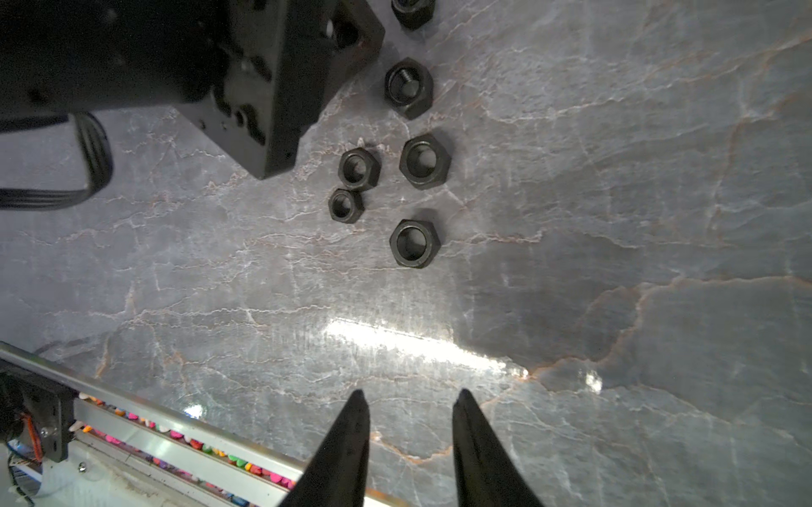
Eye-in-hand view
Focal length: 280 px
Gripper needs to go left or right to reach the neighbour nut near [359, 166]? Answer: left
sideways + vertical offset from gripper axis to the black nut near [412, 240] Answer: right: 0.3cm, up: 2.1cm
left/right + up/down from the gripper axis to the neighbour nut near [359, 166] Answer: left: 2.9cm, up: 5.4cm
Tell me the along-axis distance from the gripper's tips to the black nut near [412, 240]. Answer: 8.1cm
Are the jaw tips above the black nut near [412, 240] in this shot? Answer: no
